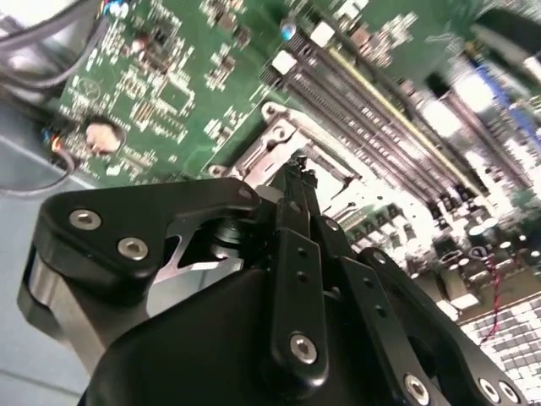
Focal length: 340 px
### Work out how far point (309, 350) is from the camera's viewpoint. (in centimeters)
Approximately 6.3 centimeters

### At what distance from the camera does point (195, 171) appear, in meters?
Approximately 0.219 meters

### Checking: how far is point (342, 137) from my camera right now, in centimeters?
Approximately 19.3 centimeters

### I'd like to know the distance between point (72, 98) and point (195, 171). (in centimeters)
Approximately 8.2 centimeters

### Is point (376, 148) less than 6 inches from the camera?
No

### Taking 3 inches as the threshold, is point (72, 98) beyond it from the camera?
Yes

